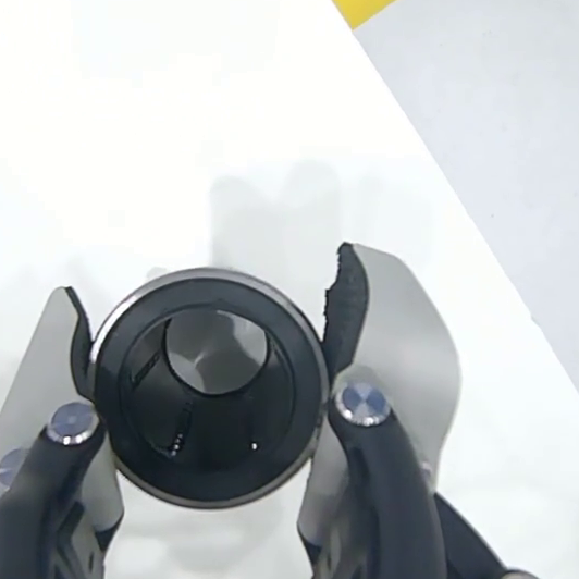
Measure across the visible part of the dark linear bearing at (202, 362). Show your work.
Real span: about 5.1 cm
Endpoints: (168, 275), (256, 499)
Span in the image = sqrt((256 - 168)^2 + (499 - 275)^2) = 241 px
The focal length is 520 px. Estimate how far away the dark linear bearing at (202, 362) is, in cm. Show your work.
Depth = focal length * real span / span in the image = 520 * 5.1 / 241 = 11.0 cm
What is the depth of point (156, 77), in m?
0.167
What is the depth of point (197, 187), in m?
0.171
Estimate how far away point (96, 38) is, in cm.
16.8
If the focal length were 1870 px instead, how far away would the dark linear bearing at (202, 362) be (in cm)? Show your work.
Depth = focal length * real span / span in the image = 1870 * 5.1 / 241 = 39.6 cm
